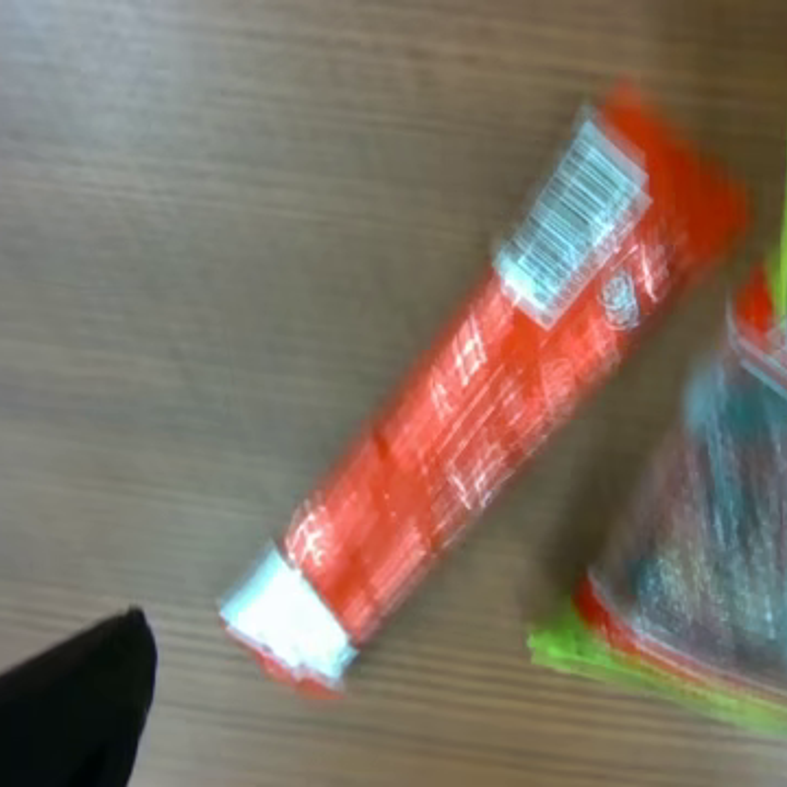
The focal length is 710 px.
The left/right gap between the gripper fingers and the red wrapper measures 2.8 centimeters to the right.
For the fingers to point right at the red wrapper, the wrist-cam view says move up.
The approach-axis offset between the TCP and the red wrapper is 7.0 centimeters.
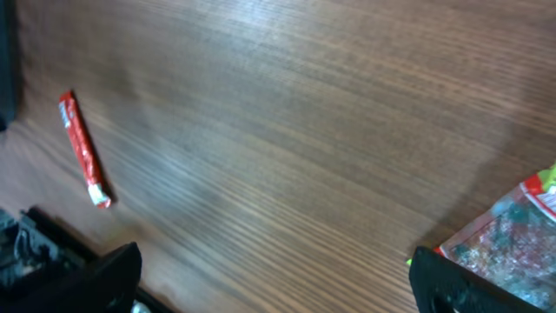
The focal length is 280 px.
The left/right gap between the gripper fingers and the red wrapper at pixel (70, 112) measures 26.0 centimeters to the left.
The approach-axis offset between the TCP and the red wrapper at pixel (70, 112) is 27.0 centimeters.
